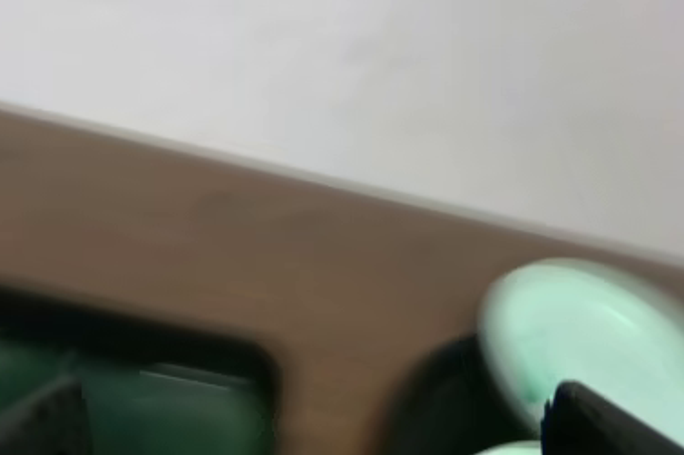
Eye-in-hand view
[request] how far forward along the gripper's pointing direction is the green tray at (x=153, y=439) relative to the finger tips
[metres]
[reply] 0.141 m
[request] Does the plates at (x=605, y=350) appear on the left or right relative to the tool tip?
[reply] right
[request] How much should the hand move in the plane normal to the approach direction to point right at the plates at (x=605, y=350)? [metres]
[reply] right by 0.212 m; down by 0.216 m
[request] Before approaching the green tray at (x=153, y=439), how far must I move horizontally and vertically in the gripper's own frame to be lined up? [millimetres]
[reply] left by 82 mm; down by 163 mm
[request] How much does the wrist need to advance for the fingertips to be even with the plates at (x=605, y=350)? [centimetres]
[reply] 27.1 cm
